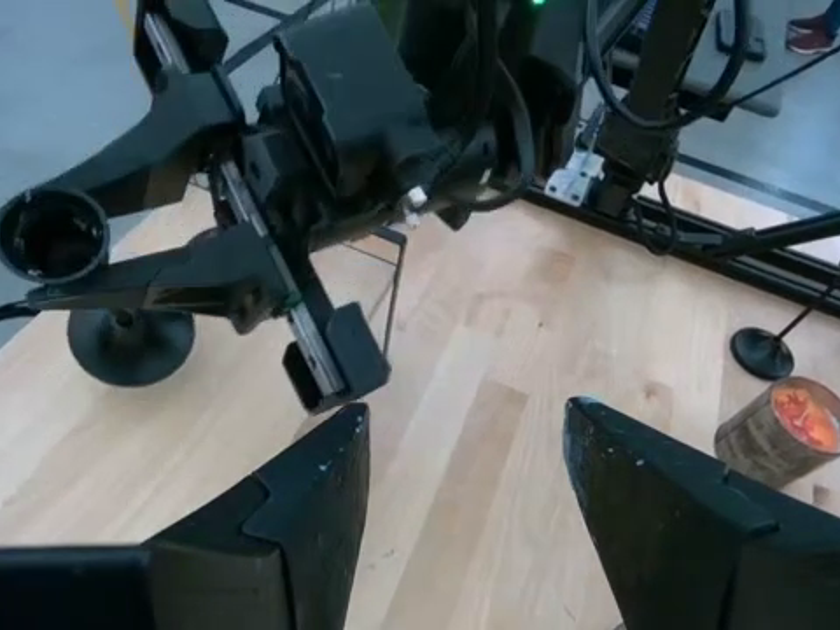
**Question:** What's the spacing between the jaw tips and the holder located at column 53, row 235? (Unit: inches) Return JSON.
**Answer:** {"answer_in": 6.4}

